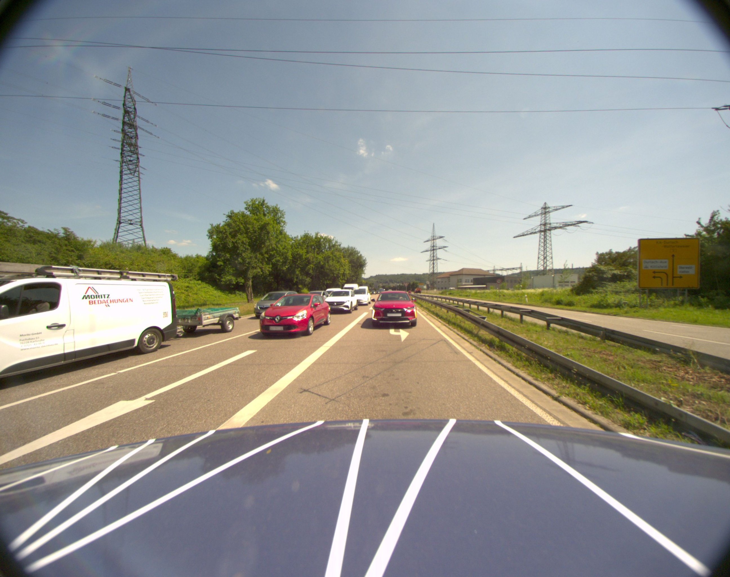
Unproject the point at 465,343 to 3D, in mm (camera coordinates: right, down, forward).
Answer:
(2912, 1538, 7530)

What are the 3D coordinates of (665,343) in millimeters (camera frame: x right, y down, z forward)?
(9973, 1724, 8544)

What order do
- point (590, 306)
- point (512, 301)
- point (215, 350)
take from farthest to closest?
point (512, 301)
point (590, 306)
point (215, 350)

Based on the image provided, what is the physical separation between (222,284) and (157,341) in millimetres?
27686

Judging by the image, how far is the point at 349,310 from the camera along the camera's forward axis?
1660 centimetres

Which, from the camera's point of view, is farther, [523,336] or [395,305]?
[395,305]

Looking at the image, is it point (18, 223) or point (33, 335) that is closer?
point (33, 335)

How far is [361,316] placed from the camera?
52.7 ft

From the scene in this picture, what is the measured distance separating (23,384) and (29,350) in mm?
1176

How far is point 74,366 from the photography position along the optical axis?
5110 mm

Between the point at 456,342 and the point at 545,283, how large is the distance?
50780 mm

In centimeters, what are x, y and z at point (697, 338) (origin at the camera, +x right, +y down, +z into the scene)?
(1234, 177, 955)

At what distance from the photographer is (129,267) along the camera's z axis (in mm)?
23089

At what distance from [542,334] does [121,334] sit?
11.9 metres

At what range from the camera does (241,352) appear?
7.08 meters

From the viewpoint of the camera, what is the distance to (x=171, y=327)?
287 inches

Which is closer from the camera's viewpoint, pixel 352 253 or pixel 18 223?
pixel 18 223

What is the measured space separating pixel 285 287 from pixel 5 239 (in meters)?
42.9

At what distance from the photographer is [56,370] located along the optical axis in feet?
15.8

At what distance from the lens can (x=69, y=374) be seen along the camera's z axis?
218 inches

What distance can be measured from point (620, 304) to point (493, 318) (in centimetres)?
1419

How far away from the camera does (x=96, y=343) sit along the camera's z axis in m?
5.49

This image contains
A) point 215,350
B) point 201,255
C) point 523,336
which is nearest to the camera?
point 215,350
